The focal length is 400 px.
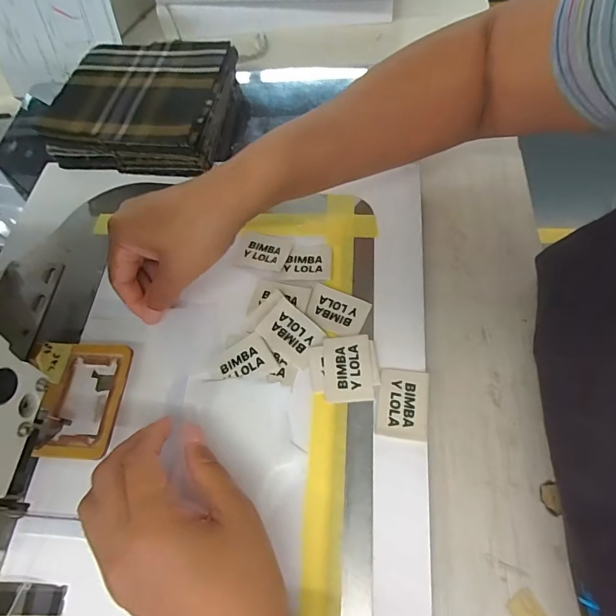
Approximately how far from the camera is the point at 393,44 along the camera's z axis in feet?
1.616

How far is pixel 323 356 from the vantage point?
293mm

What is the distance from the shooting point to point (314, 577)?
9.38 inches

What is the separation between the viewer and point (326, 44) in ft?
1.623

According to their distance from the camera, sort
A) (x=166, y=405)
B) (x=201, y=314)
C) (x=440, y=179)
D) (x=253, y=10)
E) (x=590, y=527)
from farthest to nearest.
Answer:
(x=253, y=10) → (x=440, y=179) → (x=201, y=314) → (x=166, y=405) → (x=590, y=527)

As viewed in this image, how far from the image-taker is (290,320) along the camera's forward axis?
0.304m

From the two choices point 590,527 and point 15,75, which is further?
point 15,75

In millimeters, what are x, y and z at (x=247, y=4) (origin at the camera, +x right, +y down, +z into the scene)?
(-76, -379, 493)

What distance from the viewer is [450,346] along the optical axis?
1.024ft

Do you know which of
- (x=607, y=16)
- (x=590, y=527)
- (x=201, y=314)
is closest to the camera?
(x=590, y=527)

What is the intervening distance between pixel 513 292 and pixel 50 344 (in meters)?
0.369

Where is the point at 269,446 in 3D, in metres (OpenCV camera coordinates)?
(-0.026, 0.095, 0.270)

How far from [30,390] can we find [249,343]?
139mm

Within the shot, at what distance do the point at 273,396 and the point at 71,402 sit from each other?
0.159 metres

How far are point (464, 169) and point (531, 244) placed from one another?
10.3cm

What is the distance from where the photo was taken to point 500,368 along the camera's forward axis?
0.301m

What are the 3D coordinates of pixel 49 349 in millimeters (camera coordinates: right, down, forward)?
(-198, 32, 302)

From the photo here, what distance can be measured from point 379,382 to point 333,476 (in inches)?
2.80

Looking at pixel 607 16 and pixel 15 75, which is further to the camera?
pixel 15 75

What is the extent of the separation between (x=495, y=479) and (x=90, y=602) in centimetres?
27.1

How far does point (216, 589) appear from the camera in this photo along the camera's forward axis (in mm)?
187

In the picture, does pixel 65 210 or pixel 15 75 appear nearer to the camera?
pixel 65 210

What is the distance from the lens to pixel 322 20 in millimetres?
508
